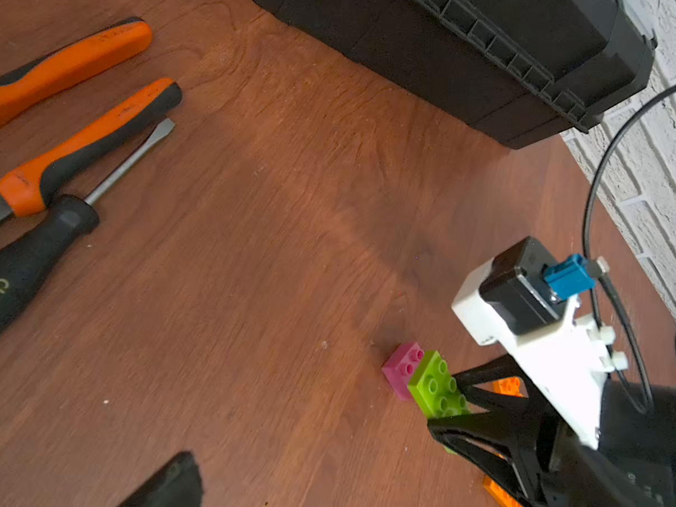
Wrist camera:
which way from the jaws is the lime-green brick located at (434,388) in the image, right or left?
right
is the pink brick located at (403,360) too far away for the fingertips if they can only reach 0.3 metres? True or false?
false
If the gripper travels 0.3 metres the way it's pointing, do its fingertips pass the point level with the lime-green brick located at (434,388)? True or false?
true
